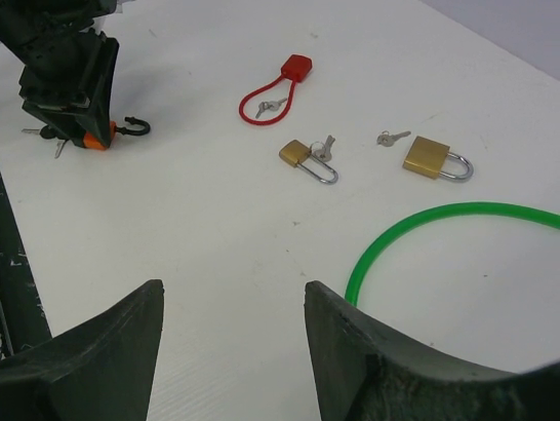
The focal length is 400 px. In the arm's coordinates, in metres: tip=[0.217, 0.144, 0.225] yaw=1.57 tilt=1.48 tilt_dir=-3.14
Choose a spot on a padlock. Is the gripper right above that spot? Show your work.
Padlock: at (427, 158)
Spot straight below the gripper: (250, 414)
Gap right in the image ~ 0.204 m
Gap up in the image ~ 0.261 m
Image right, in the arm's axes = (cos(yaw), sin(yaw)) = (cos(1.57), sin(1.57)) = (0.001, 1.000)
Image up, in the arm's axes = (-sin(yaw), cos(yaw)) = (-1.000, 0.001)
Move = gap right * image right + gap up * image up = 0.204 * (0.001, 1.000) + 0.261 * (-1.000, 0.001) = (-0.261, 0.204) m
New position = tip + move = (0.217, 0.144) + (-0.261, 0.204) = (-0.044, 0.348) m
Length of the move = sqrt((-0.261)**2 + 0.204**2) = 0.331 m
Lined up (within 0.02 m)? 0.331 >= 0.02, so no
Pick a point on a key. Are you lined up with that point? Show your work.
Key: at (386, 139)
Spot straight below the gripper: (250, 414)
Gap right in the image ~ 0.171 m
Gap up in the image ~ 0.309 m
Image right, in the arm's axes = (cos(yaw), sin(yaw)) = (cos(1.57), sin(1.57)) = (0.001, 1.000)
Image up, in the arm's axes = (-sin(yaw), cos(yaw)) = (-1.000, 0.001)
Move = gap right * image right + gap up * image up = 0.171 * (0.001, 1.000) + 0.309 * (-1.000, 0.001) = (-0.309, 0.171) m
New position = tip + move = (0.217, 0.144) + (-0.309, 0.171) = (-0.092, 0.315) m
Length of the move = sqrt((-0.309)**2 + 0.171**2) = 0.353 m
Lined up (within 0.02 m)? 0.353 >= 0.02, so no
